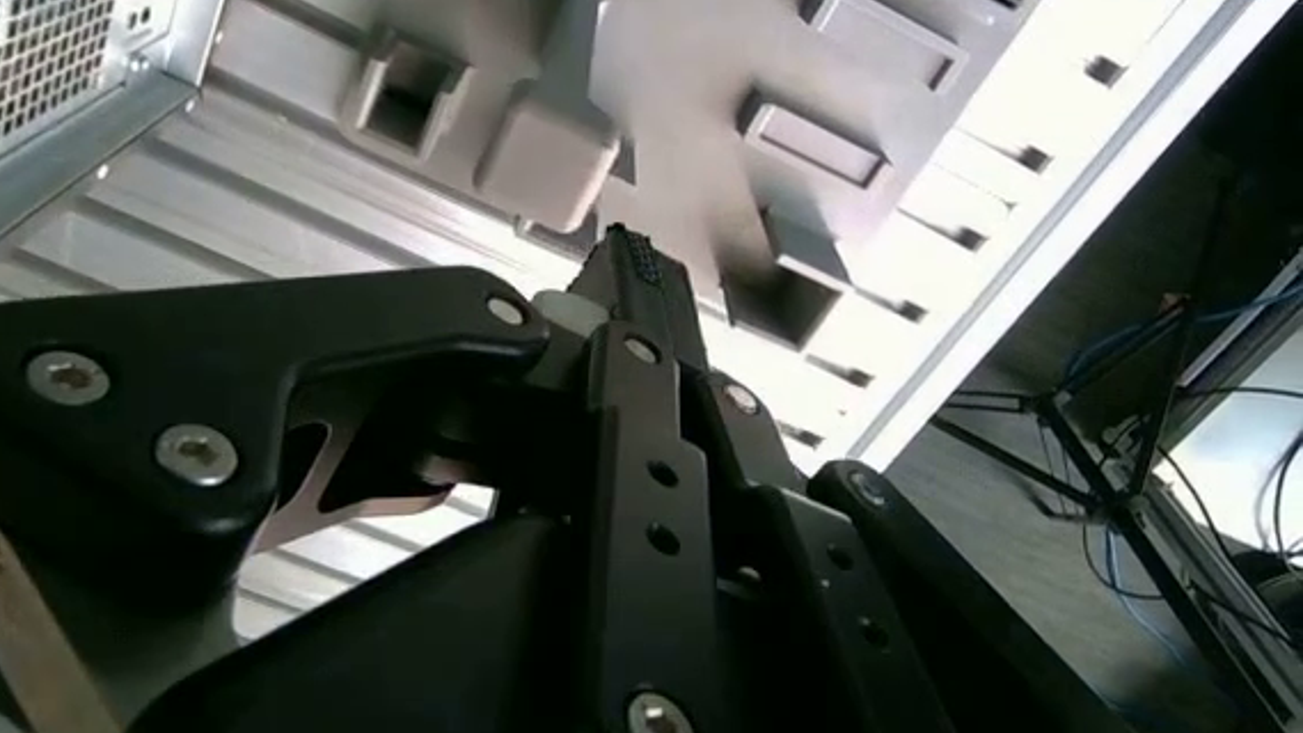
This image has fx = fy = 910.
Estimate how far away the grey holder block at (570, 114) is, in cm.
21.3
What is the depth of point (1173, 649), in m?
1.666
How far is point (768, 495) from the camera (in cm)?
10.4
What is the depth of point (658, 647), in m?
0.074
